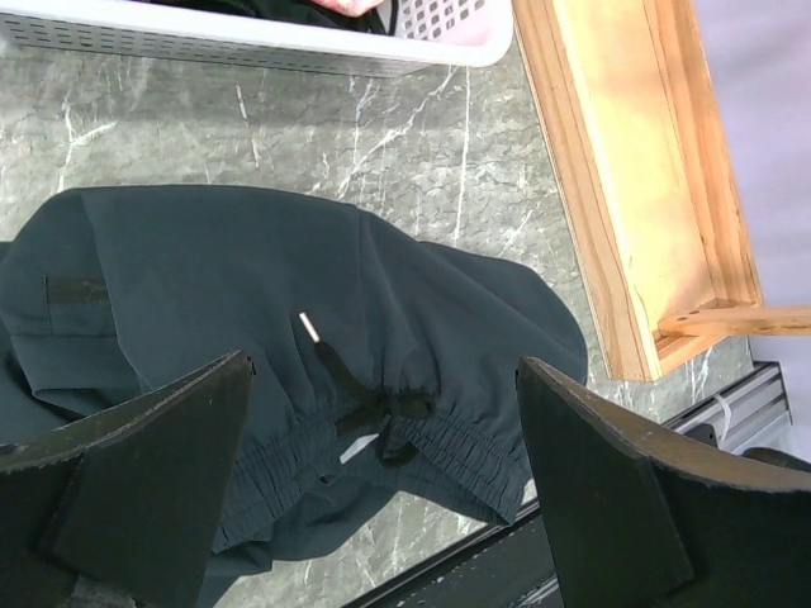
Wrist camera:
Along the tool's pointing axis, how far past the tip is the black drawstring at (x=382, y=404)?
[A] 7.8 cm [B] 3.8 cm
[A] 7.8 cm
